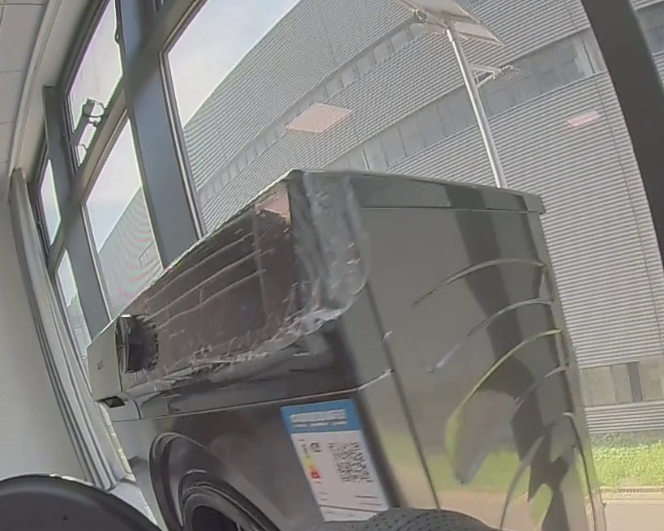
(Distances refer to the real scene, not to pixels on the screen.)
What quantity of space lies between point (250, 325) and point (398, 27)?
93.3 centimetres

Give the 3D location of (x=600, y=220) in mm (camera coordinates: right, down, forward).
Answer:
(472, -104, 672)

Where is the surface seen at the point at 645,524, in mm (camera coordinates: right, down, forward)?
(642, 520, 599)

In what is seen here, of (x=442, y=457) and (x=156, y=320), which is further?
(x=156, y=320)

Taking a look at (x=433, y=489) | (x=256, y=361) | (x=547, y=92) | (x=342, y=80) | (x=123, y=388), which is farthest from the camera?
(x=342, y=80)

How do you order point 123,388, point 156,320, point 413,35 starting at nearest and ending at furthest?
point 156,320 → point 123,388 → point 413,35

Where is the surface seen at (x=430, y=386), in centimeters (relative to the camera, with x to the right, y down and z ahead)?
(6.1, 7.6, 25.5)

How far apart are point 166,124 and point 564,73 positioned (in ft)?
4.91

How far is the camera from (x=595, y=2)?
52.6 cm

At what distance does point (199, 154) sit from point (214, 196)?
19.6cm

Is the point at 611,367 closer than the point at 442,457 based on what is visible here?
No

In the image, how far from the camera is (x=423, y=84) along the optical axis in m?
0.92

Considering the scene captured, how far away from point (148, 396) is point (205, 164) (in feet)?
4.30

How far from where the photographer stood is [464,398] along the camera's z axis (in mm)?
277

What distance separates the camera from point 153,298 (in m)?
0.39

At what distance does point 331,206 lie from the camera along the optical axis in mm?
245

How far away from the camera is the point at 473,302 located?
323 millimetres

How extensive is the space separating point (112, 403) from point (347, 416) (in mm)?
509

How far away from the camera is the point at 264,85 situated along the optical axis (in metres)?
1.32

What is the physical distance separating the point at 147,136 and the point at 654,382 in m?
1.83

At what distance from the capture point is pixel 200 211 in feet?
5.52

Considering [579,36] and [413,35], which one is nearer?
[579,36]

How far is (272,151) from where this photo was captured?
132.4cm
